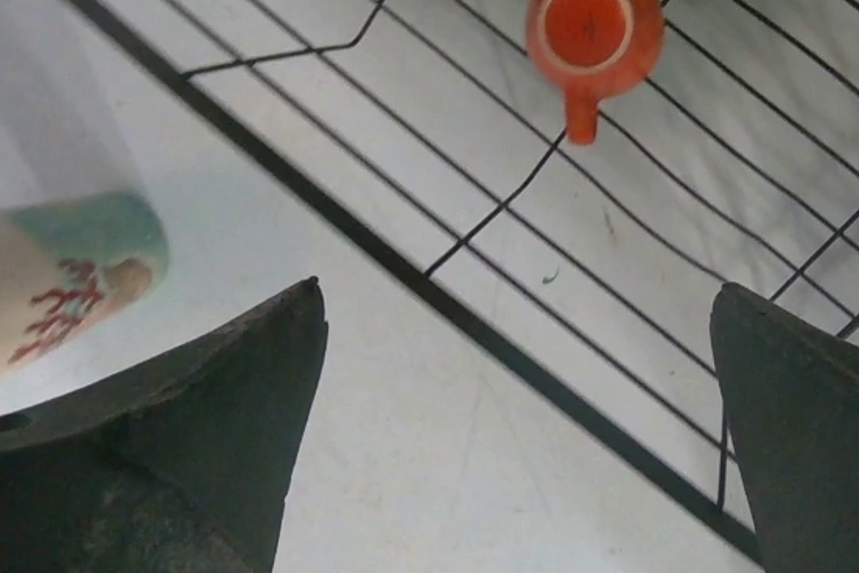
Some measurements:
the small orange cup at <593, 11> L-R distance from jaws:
Right 3 cm
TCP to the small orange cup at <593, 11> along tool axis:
15 cm
